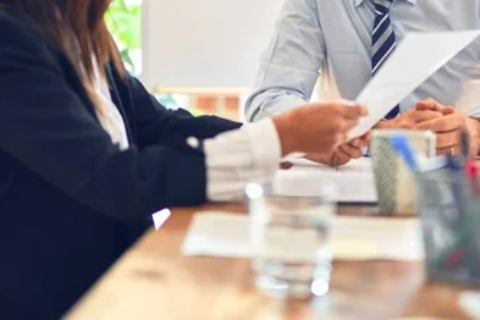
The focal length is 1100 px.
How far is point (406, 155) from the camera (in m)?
1.25
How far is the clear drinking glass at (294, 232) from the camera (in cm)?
115.0
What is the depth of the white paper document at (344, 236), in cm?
136.1
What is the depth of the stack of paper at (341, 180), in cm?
174.6
